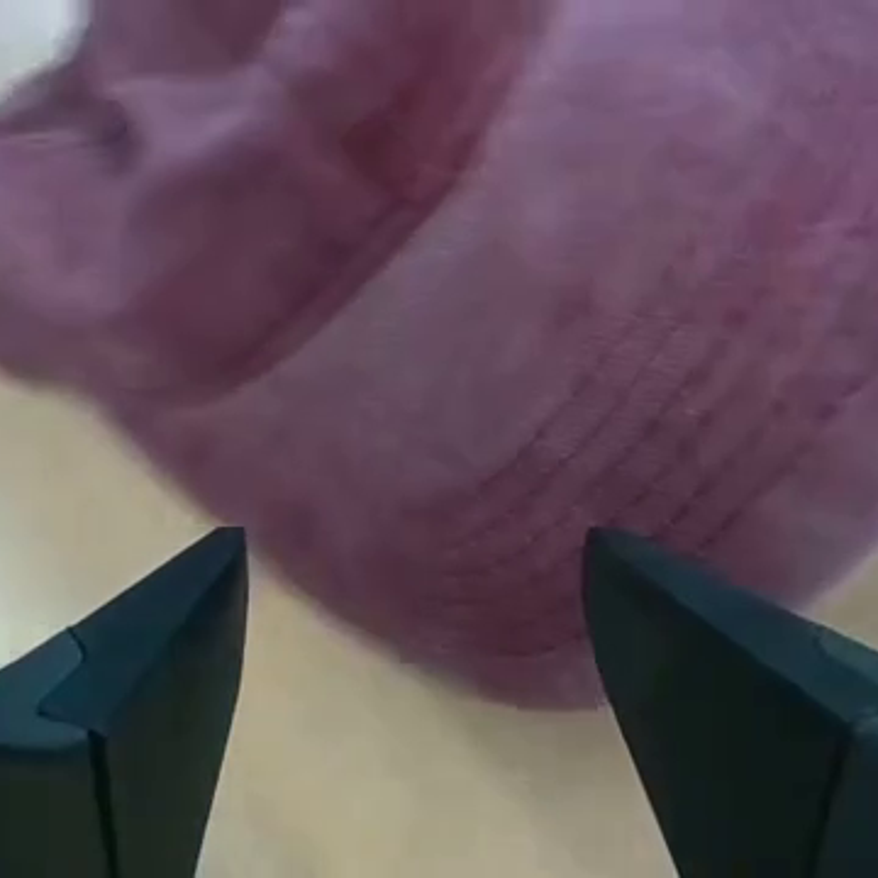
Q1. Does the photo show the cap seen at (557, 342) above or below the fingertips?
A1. Above

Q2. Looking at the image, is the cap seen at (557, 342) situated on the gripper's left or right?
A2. Right

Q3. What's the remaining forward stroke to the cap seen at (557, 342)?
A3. 3.8 cm

